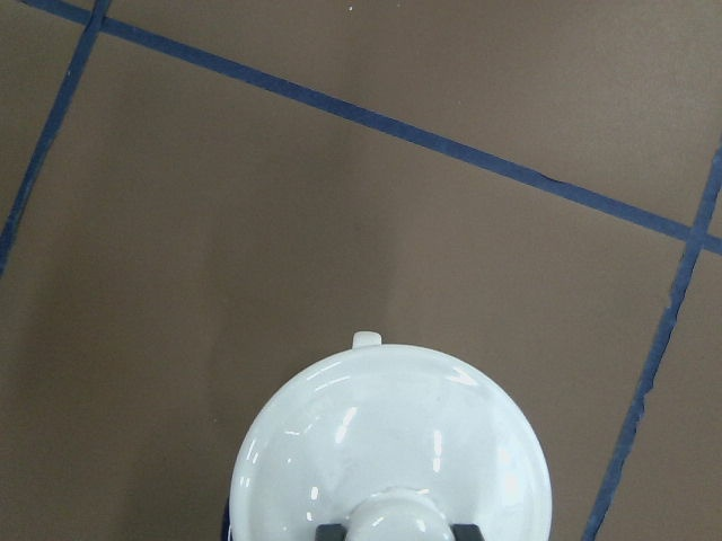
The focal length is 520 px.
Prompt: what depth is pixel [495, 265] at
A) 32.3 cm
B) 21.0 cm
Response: A) 32.3 cm

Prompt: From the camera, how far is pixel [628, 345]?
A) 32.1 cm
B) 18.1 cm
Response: A) 32.1 cm

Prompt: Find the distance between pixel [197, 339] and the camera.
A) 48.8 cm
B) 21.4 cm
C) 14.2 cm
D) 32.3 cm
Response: D) 32.3 cm

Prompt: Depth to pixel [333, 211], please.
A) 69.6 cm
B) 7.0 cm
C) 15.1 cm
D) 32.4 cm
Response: D) 32.4 cm

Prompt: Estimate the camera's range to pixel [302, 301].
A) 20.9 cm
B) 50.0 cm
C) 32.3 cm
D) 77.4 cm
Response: C) 32.3 cm

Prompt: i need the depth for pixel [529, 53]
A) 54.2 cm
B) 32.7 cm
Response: B) 32.7 cm

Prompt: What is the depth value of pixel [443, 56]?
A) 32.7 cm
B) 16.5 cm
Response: A) 32.7 cm

